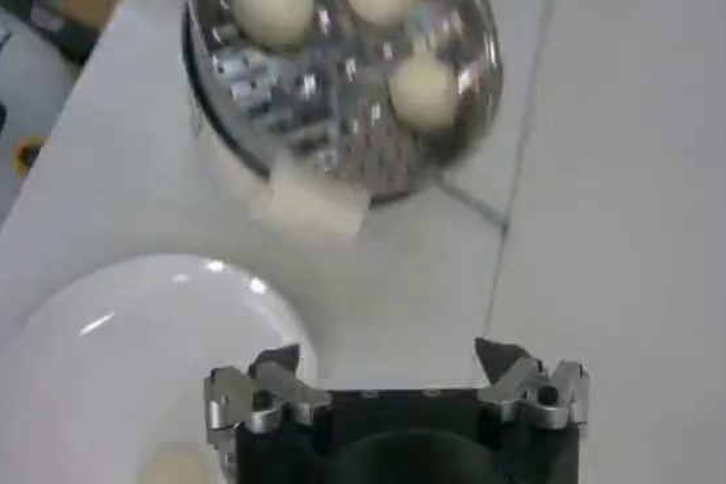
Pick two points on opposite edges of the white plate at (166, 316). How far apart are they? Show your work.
Real size ≈ 20.4 cm
Opposite edges: (153, 257), (153, 453)
Size in pixels = 453 − 257 = 196 px
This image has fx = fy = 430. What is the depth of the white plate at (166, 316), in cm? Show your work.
Depth = focal length × real size / size in pixels = 430 × 20.4 / 196 = 44.8 cm
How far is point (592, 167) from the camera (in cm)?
57.9
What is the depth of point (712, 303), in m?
0.391
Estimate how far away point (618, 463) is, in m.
0.413
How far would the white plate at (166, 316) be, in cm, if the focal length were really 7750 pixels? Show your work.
Depth = focal length × real size / size in pixels = 7750 × 20.4 / 196 = 806.6 cm
